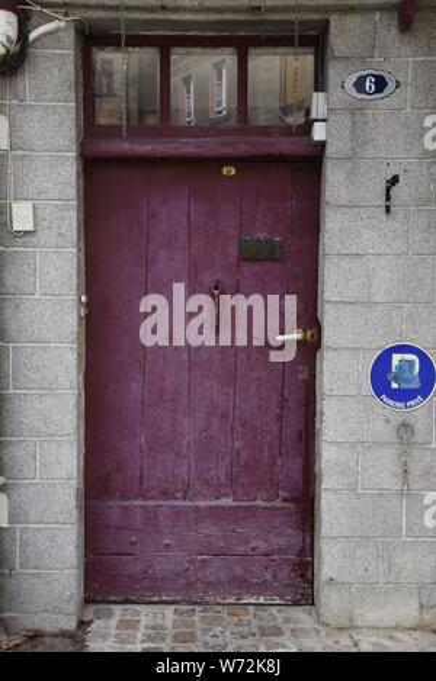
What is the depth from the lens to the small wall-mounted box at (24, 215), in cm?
376.6
